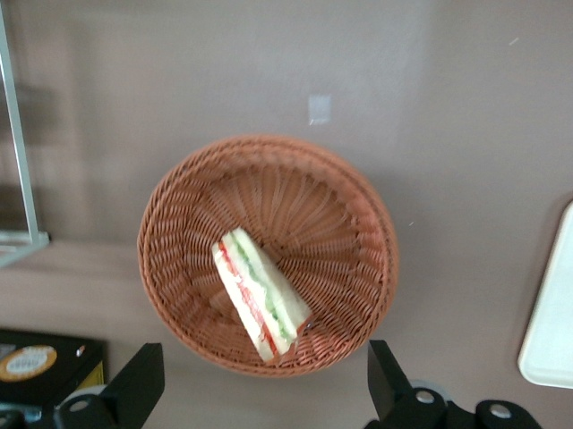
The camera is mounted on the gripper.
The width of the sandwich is 6.4 centimetres.
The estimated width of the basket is 29.7 centimetres.
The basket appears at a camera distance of 42.0 centimetres.
